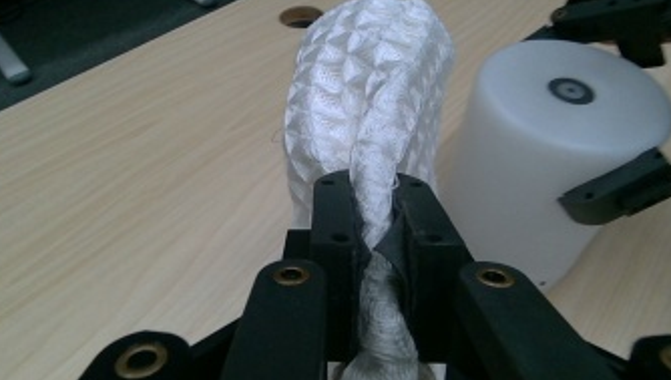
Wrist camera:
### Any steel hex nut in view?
No

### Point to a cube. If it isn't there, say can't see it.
can't see it

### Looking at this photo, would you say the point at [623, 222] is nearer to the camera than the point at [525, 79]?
No

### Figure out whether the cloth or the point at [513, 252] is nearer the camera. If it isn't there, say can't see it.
The cloth

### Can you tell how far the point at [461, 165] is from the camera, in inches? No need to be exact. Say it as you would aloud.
Nine inches

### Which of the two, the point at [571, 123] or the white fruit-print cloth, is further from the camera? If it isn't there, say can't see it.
can't see it

